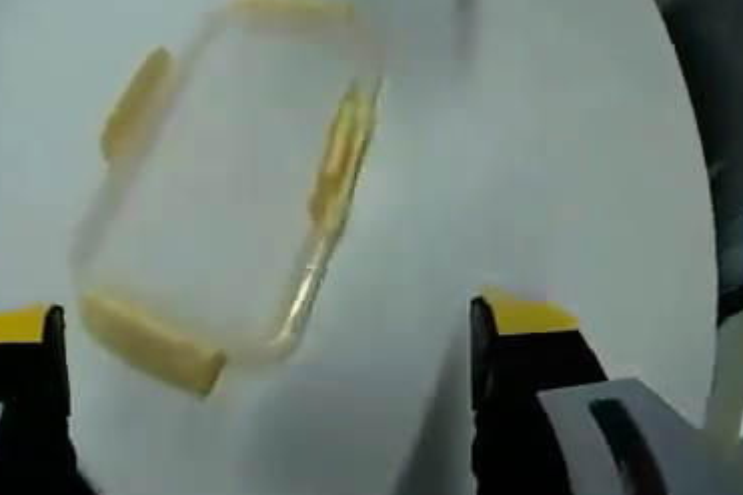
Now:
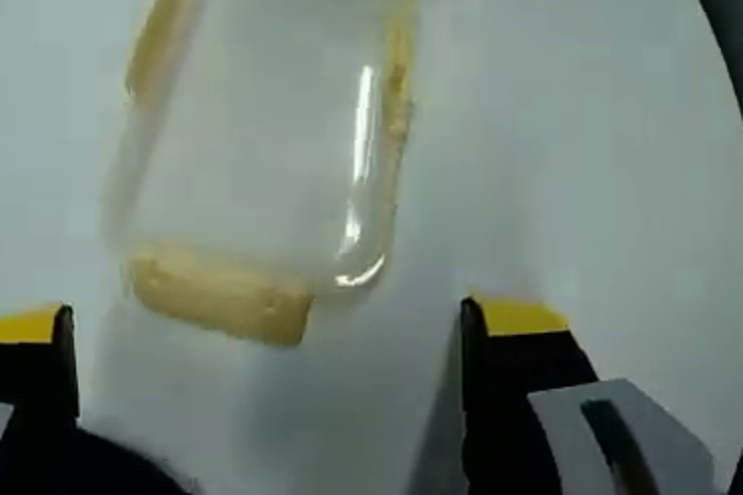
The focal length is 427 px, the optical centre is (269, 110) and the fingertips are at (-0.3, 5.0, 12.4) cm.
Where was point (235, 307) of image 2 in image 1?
[159, 354]
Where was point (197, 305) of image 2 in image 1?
[130, 346]
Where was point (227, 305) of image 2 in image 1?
[153, 351]
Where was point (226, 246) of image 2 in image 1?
[165, 300]
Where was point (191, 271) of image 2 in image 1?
[127, 318]
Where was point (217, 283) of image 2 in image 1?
[147, 331]
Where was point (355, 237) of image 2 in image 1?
[274, 314]
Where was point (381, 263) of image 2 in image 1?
[288, 338]
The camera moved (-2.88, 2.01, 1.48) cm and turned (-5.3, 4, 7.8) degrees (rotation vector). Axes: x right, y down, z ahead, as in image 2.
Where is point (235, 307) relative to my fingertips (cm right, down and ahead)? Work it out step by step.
Same point in image 1: (159, 354)
Lens distortion: too large to triangulate
Estimated depth ~ 13.0 cm
Right of the camera ~ -1.1 cm
Down from the camera ~ 6.5 cm
From the fingertips = (right, down, depth) - fingertips = (-1.1, 6.5, 13.0) - (-0.3, 5.0, 12.4) = (-0.8, 1.5, 0.6) cm
Is that point where the fingertips would close? maybe
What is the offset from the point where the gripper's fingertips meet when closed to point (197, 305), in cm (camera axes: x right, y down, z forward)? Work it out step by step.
Same point in image 1: (130, 346)
Lens distortion: too large to triangulate
Estimated depth ~ 13.5 cm
Right of the camera ~ -2.5 cm
Down from the camera ~ 6.7 cm
From the fingertips = (right, down, depth) - fingertips = (-2.5, 6.7, 13.5) - (-0.3, 5.0, 12.4) = (-2.2, 1.7, 1.1) cm
Is that point where the fingertips would close? maybe
